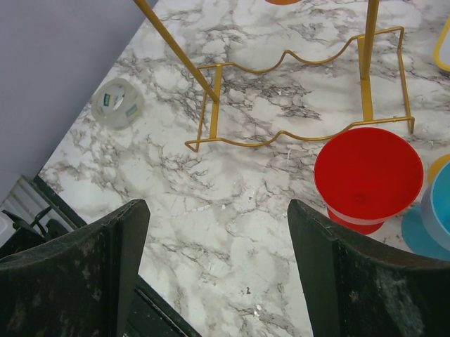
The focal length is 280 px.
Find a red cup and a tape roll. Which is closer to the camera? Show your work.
Red cup: at (368, 170), depth ~ 27.8 cm
Tape roll: at (117, 102), depth ~ 58.4 cm
Compare the depths: 27.8 < 58.4
Closer: red cup
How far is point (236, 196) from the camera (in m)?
0.453
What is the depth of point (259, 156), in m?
0.461
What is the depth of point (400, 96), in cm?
40.6
